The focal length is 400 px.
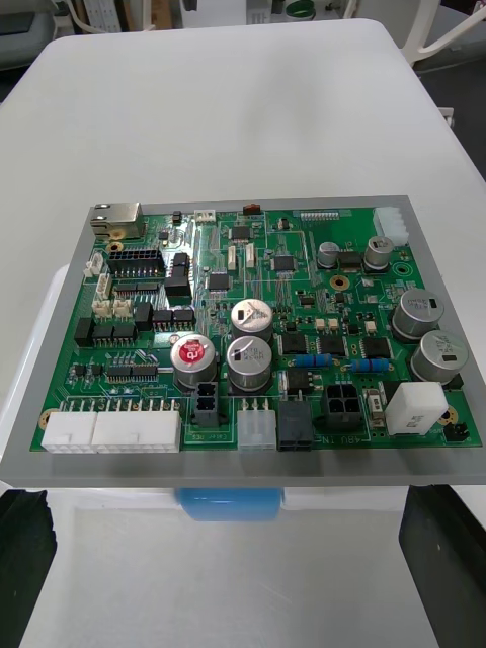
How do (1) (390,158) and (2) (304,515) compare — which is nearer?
(2) (304,515)

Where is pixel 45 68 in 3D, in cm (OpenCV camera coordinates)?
(-38.7, -50.6, 78.2)

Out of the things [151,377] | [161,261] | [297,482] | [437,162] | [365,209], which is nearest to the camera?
[297,482]

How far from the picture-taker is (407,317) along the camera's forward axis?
0.16 metres

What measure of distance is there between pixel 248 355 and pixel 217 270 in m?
0.07

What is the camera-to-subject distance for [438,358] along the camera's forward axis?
5.85 inches

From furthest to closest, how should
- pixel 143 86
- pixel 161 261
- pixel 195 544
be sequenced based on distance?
pixel 143 86, pixel 195 544, pixel 161 261

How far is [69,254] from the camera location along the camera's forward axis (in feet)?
1.48

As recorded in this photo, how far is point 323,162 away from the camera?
532 millimetres

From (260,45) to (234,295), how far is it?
810 millimetres

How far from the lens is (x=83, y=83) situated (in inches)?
28.64

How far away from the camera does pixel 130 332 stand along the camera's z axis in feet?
0.59

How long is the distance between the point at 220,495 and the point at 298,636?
126 mm

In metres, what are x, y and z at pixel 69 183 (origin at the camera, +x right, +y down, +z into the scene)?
(-0.229, -0.187, 0.532)

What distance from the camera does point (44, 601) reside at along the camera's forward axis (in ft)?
0.82

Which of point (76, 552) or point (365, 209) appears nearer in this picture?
point (365, 209)

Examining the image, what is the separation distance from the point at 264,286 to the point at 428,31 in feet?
5.08

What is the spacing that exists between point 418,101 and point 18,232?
61.5cm

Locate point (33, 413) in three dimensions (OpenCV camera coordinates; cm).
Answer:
(-8.4, 3.7, 16.1)

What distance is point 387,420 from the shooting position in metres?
0.15

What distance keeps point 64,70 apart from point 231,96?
365 millimetres

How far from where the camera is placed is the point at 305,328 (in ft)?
0.59

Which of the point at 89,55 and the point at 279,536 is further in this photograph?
the point at 89,55
